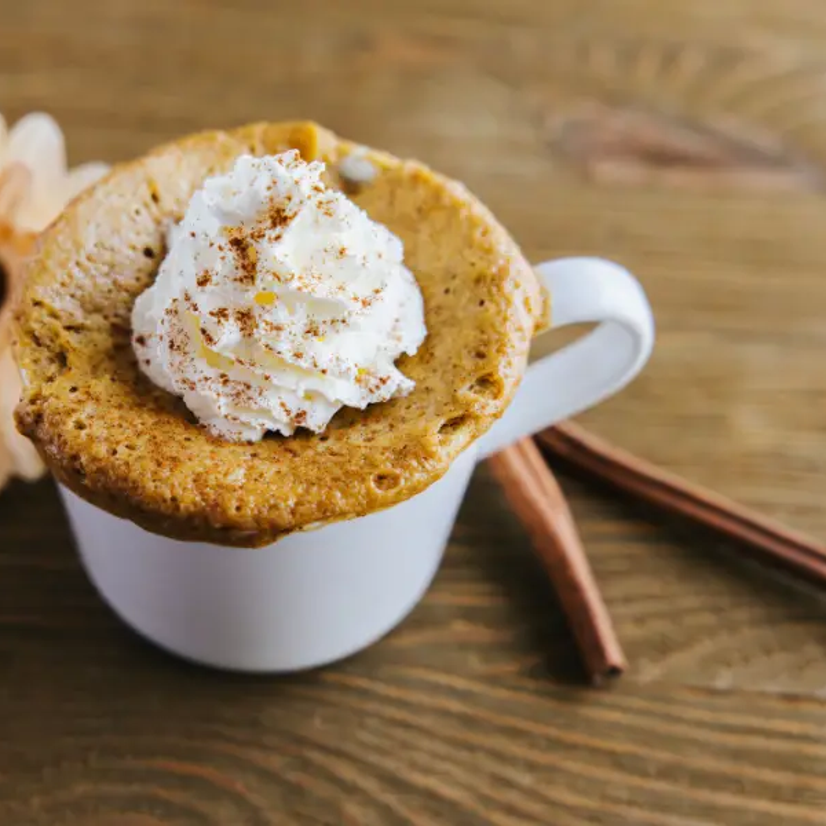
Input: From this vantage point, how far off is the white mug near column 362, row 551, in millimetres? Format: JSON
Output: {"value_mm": 288}
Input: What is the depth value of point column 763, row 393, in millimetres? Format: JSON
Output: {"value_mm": 368}
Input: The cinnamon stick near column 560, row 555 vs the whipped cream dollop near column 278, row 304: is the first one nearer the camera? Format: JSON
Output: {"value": false}
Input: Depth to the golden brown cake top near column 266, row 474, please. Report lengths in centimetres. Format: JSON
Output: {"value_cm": 27.0}
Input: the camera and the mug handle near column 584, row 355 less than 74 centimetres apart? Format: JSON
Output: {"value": true}
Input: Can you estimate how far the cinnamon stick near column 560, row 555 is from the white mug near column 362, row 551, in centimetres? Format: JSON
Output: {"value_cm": 6.3}
